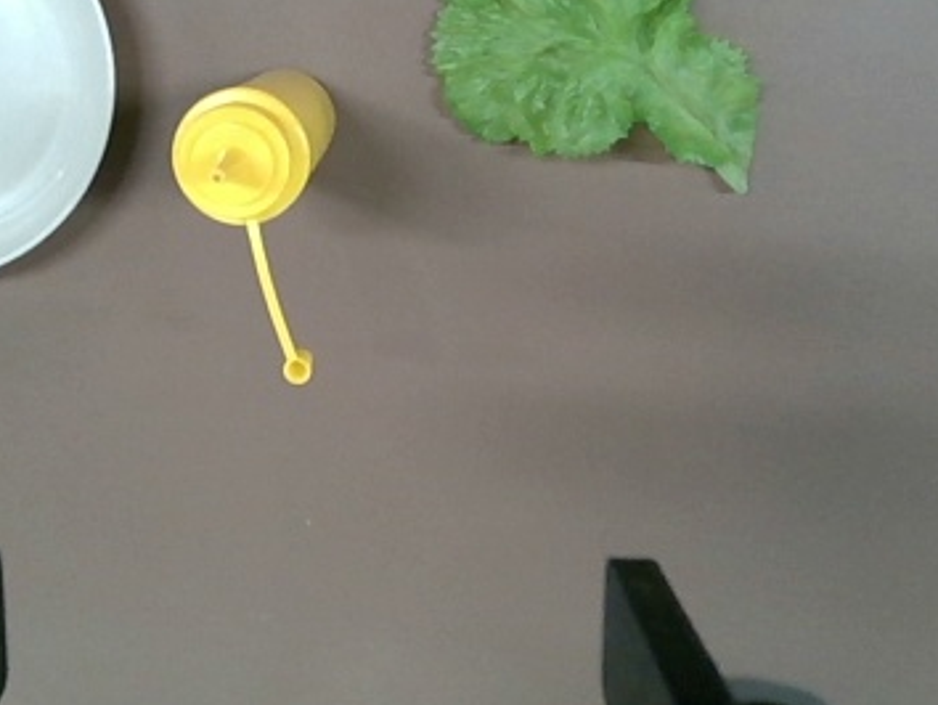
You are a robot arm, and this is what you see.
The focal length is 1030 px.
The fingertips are 13 in off the tabletop.
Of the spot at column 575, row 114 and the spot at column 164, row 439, the spot at column 164, row 439 is lower.
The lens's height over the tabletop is 19 in.
